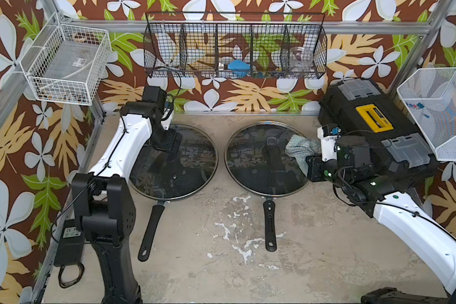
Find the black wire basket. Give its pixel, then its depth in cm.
(217, 44), 99.7 cm
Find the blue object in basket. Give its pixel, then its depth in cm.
(240, 67), 96.2 cm
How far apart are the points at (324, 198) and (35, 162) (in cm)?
90.0
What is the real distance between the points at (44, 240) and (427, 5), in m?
1.386
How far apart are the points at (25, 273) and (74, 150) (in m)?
0.428
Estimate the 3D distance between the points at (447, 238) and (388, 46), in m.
0.768
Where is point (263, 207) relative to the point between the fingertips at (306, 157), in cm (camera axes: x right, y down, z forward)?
-11.6, 15.1, 4.0
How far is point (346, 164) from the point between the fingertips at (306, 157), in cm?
20.4
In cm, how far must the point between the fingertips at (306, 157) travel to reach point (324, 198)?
22.5
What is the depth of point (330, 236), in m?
0.912
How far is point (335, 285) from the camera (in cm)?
82.1
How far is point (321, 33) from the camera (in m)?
0.936
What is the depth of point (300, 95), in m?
1.209
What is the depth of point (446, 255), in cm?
45.3
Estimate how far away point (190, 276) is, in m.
0.833
